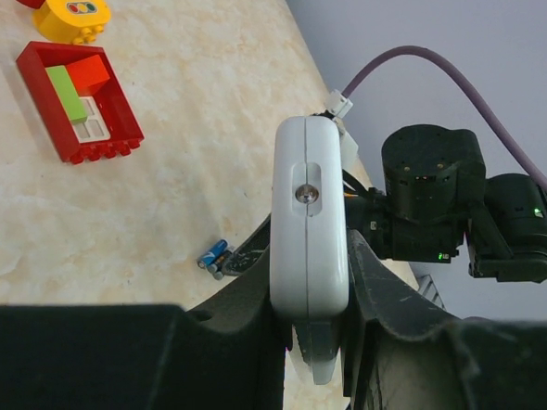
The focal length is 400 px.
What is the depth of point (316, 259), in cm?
8.7
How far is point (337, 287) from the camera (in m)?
0.085
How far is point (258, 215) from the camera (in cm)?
51.7
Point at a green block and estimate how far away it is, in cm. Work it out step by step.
Position in the image: (57, 73)
Endpoints: (55, 67), (80, 122)
Apparent size = sqrt((80 - 55)^2 + (122 - 67)^2) = 60 px
Real size: about 5.1 cm
Distance = focal length * real size / apparent size = 400 * 5.1 / 60 = 34.0 cm
